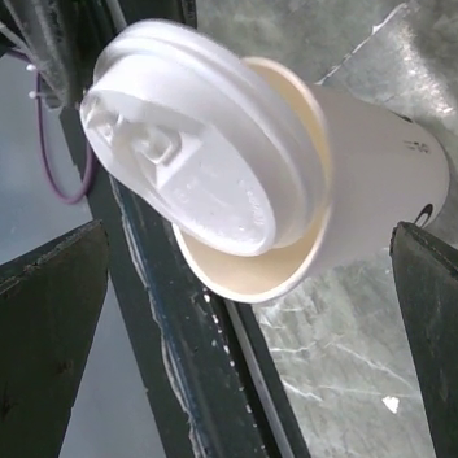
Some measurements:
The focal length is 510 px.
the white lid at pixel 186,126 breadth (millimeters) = 79
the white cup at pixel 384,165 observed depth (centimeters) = 18.8
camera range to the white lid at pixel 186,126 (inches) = 5.4
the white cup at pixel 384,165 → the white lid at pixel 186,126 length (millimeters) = 83
